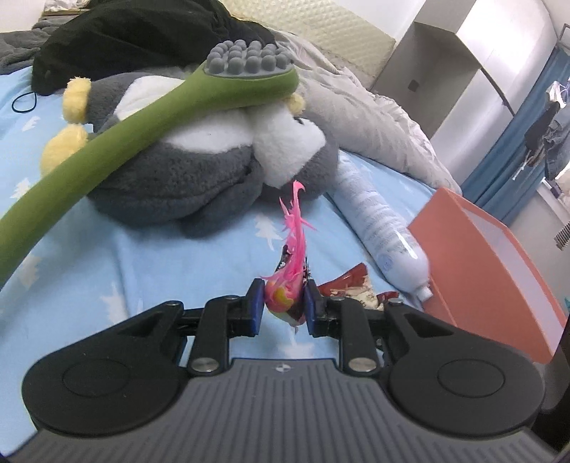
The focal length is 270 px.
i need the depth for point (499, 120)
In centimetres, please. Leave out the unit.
157.0
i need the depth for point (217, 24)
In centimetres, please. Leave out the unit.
38.5
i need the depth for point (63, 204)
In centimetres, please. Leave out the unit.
11.2
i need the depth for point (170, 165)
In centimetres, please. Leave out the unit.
17.2
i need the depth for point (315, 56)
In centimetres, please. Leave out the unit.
86.6
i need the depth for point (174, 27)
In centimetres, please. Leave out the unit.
30.5
